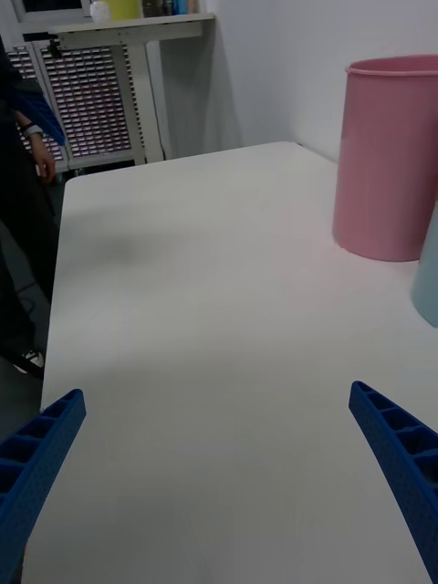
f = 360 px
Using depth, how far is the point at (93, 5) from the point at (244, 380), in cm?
It comes to 163.7 centimeters.
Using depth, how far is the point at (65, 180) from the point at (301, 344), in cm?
It comes to 348.9 centimeters.
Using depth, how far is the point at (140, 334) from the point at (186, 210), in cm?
It comes to 33.3 centimeters.
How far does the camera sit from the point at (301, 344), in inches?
Roughly 14.6 inches.
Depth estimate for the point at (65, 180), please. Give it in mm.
The camera is 3322 millimeters from the point at (65, 180).
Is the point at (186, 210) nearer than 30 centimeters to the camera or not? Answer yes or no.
No
